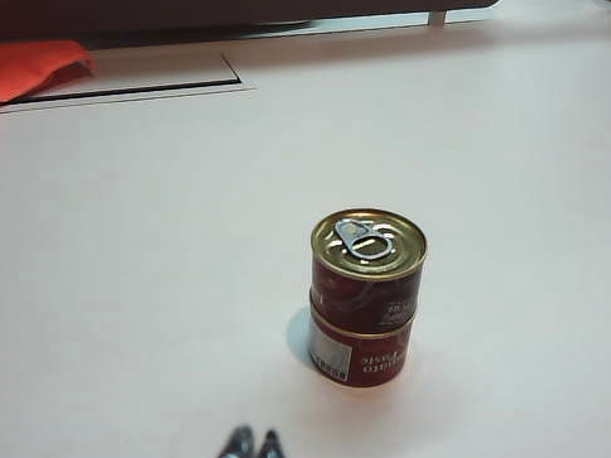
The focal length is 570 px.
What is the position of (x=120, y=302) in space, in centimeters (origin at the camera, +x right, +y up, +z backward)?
(-10.6, -4.2, -33.3)

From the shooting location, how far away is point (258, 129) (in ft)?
1.706

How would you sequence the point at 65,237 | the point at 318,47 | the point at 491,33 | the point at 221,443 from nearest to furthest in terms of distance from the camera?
the point at 221,443 < the point at 65,237 < the point at 318,47 < the point at 491,33

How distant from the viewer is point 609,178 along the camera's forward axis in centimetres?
46.9

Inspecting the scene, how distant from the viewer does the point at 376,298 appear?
0.252 meters

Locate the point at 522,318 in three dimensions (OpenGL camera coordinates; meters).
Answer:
(0.126, -0.052, -0.333)

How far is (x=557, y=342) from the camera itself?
12.53 inches

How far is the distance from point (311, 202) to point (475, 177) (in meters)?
0.141

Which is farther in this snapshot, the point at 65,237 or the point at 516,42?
the point at 516,42

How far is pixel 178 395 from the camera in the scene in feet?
0.924

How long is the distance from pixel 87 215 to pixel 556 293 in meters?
0.313

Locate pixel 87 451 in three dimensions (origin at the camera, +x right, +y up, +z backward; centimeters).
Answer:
(-9.6, -9.8, -25.6)

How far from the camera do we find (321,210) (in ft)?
1.369

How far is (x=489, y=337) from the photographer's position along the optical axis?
1.048 ft

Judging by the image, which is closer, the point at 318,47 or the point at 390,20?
the point at 318,47

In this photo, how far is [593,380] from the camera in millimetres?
298

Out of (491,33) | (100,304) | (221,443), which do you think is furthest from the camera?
(491,33)

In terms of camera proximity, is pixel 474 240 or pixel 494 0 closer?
pixel 474 240

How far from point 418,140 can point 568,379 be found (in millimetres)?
268

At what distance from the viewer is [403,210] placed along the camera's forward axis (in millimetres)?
421

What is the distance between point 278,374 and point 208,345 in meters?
0.042

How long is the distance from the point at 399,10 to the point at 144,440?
658mm

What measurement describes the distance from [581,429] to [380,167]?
0.256m
